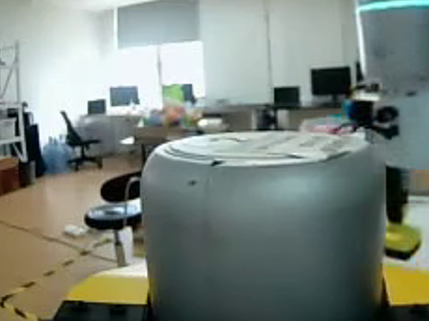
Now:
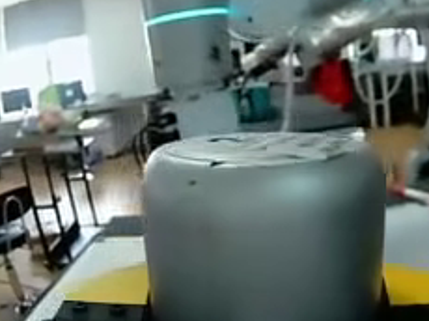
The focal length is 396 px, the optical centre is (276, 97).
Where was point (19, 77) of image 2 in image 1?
[128, 75]
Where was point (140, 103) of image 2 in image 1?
[249, 110]
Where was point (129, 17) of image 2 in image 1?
[245, 27]
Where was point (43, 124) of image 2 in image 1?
[166, 117]
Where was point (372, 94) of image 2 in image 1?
out of view
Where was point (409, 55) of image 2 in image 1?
out of view
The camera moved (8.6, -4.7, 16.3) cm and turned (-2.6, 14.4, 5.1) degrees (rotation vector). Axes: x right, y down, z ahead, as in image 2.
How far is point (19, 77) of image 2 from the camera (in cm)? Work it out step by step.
Match in image 1: (128, 75)
Lens distortion: too large to triangulate
Depth by eye ≈ 450.5 cm
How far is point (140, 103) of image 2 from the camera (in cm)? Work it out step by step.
Match in image 1: (249, 110)
Lens distortion: too large to triangulate
Depth by eye ≈ 450.0 cm
